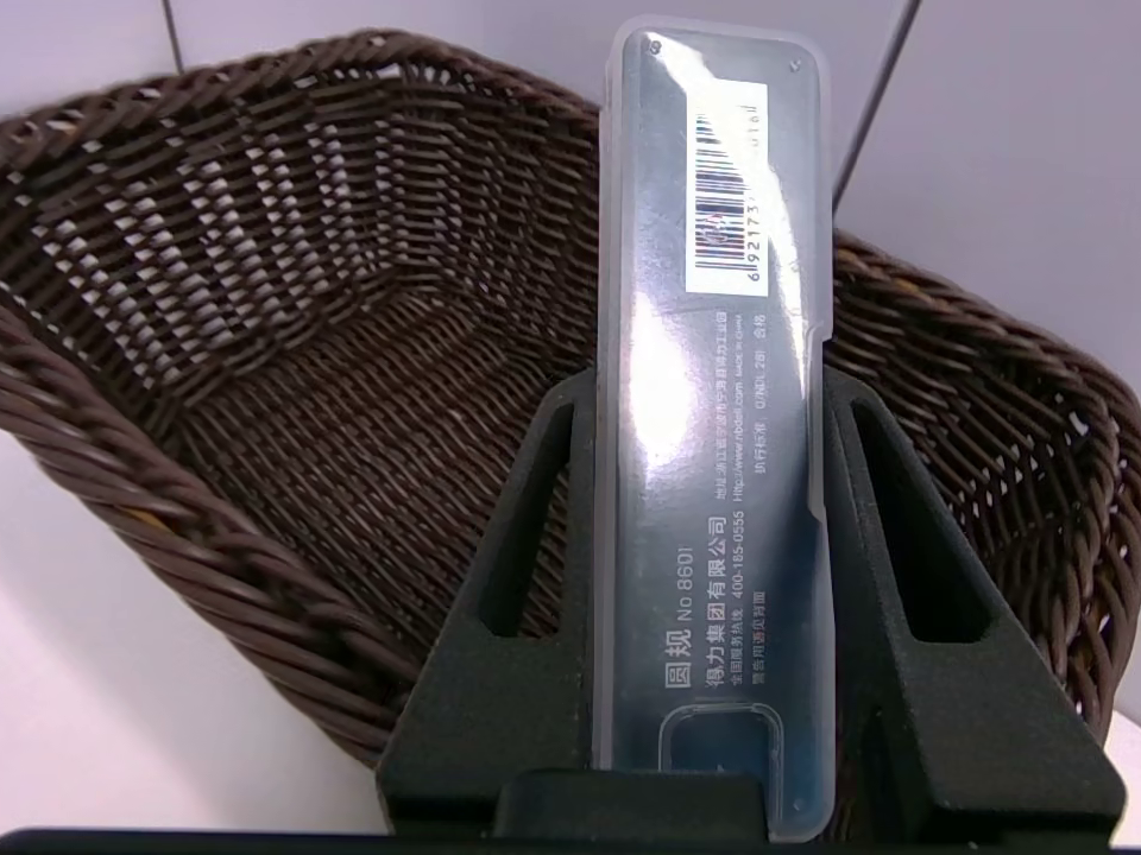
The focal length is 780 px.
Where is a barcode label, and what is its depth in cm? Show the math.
Location: (726, 105)
Edge pixels: (727, 293), (730, 81)
Size in pixels = sqrt((730 - 727)**2 + (293 - 81)**2) = 212 px
Real size ~ 3.5 cm
Depth = focal length * real size / size in pixels = 780 * 3.5 / 212 = 12.9 cm
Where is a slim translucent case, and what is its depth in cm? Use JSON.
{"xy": [716, 609], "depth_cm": 12.1}
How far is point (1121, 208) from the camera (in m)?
0.207
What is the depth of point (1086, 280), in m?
0.220
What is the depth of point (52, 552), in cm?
23.5
